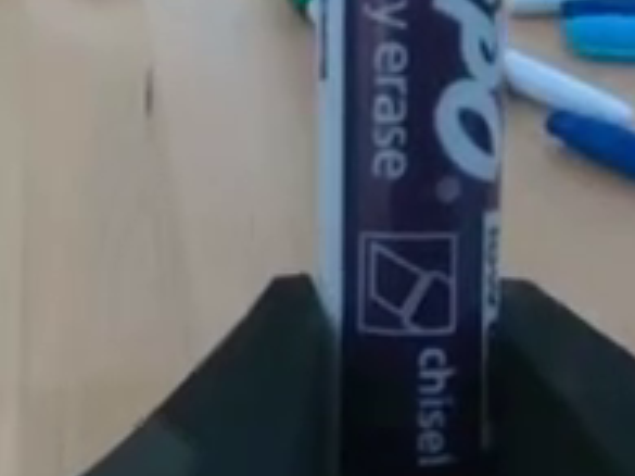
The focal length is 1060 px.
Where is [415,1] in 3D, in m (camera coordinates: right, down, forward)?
(0.008, -0.021, 0.092)

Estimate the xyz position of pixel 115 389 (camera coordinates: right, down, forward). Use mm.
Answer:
(-50, 37, 265)

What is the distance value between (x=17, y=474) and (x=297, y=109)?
0.514 ft

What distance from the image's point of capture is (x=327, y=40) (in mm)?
97

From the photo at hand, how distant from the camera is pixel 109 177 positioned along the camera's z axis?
0.33 m

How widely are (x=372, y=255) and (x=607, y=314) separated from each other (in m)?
0.20

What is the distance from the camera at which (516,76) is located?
1.133 feet

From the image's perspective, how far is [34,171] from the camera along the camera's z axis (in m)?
0.33

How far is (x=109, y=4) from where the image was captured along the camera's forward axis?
0.41 metres

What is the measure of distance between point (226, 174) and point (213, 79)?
55 millimetres

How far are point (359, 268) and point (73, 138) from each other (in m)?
0.27

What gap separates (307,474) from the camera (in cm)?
8.6

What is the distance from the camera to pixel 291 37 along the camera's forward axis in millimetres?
387

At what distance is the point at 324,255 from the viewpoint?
0.325 ft

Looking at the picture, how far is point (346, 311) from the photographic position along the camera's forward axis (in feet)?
0.32

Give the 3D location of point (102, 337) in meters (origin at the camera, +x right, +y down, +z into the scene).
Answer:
(-0.057, 0.026, 0.278)

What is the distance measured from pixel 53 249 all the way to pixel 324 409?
225 mm

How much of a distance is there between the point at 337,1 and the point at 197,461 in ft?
0.15
